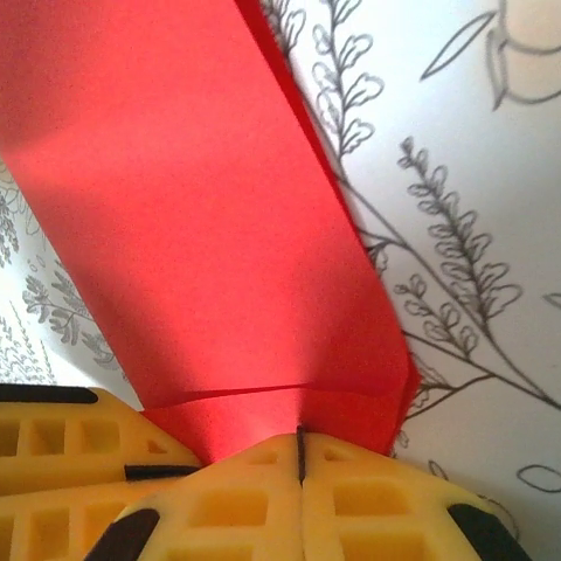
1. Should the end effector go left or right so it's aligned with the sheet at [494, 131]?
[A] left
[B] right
[B]
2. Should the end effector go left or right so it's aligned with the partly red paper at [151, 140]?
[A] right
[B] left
[B]
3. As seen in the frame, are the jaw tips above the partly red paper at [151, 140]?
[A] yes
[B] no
[B]
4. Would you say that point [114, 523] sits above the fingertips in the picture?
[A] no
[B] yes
[A]
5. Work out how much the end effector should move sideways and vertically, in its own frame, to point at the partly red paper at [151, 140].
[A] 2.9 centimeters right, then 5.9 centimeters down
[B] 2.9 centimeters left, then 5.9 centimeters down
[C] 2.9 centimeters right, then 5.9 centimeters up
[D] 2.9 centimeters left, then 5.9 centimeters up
[D]
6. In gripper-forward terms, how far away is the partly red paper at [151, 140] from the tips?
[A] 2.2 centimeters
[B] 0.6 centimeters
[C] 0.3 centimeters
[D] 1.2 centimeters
[A]
